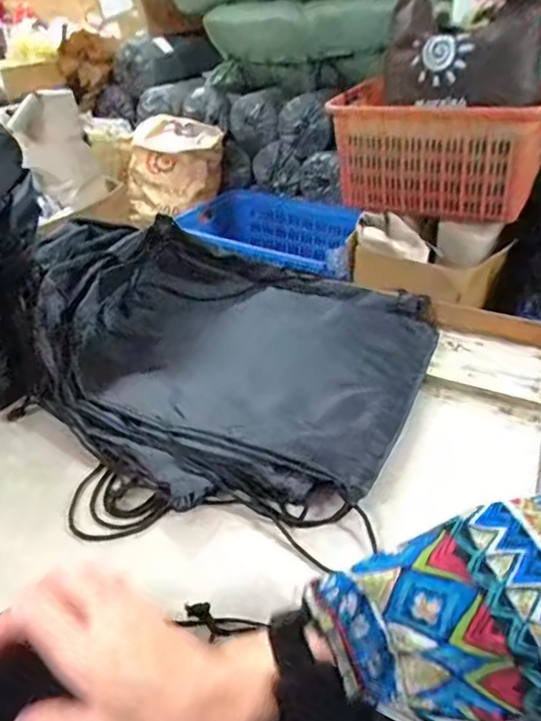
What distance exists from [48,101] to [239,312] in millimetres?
1351

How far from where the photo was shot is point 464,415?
61.5 centimetres

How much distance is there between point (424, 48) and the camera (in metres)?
1.470

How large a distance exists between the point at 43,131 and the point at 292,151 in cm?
81.6

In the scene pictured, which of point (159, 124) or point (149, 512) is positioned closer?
point (149, 512)

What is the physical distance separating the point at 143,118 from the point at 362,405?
1.924 m

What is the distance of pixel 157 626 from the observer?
13.02 inches

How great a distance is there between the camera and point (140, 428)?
1.845ft

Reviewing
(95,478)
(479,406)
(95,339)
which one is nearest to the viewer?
(95,478)

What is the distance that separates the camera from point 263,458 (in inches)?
20.24

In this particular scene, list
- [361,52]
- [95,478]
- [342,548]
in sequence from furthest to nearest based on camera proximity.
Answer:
[361,52] > [95,478] > [342,548]

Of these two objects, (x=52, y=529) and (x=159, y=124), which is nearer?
(x=52, y=529)

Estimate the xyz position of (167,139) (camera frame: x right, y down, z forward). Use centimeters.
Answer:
(-38.9, -83.3, 214.1)

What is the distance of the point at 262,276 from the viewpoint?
0.764 metres

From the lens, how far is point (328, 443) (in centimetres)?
53.5

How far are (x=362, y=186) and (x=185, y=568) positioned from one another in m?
1.363

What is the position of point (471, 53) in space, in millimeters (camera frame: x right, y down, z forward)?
(502, -765, 1416)

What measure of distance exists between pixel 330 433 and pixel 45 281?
0.357 meters

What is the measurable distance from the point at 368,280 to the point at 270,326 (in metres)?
1.020

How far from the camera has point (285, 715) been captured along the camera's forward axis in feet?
1.171

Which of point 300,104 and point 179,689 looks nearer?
point 179,689

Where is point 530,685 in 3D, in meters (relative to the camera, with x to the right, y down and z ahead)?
(0.128, 0.160, 0.280)

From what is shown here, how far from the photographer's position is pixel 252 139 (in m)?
2.016
